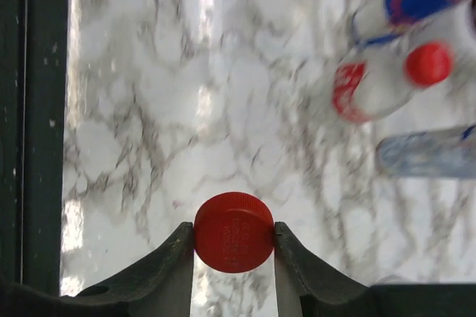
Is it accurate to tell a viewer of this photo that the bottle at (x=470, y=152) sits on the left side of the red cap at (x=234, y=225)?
no
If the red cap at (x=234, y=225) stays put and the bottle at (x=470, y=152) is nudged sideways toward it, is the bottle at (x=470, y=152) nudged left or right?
left
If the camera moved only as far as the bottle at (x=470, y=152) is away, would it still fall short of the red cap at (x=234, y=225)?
no
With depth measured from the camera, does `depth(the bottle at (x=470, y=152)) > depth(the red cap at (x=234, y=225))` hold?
yes
